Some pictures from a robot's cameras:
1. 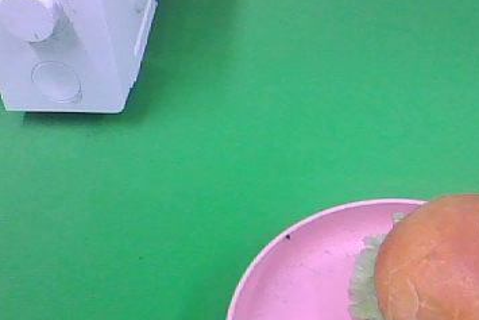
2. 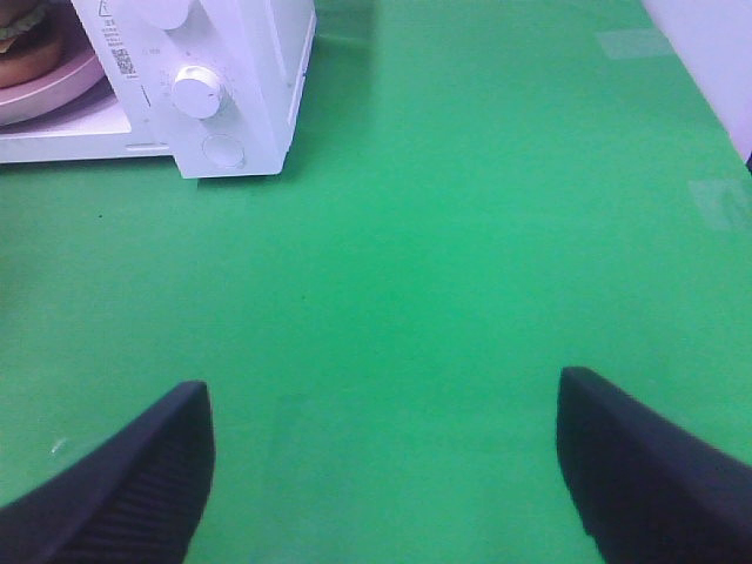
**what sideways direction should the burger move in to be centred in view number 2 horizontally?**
right

